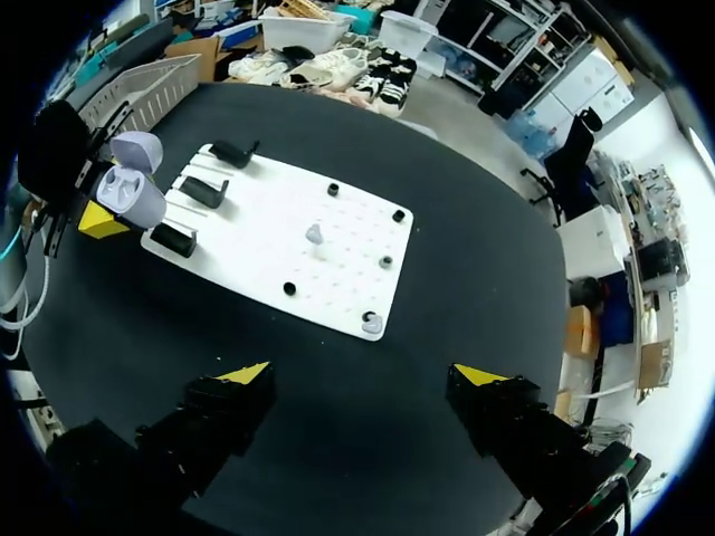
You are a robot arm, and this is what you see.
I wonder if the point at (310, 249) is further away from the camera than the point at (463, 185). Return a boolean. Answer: False
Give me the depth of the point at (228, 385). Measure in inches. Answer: 2.8
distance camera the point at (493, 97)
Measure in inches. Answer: 69.5
